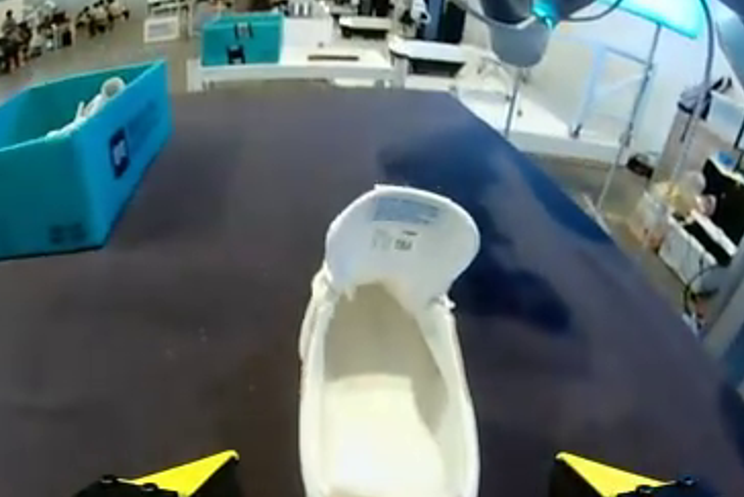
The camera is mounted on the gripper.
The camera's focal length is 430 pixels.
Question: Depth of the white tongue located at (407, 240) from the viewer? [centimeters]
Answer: 21.0

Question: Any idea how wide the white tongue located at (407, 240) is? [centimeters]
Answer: 7.1

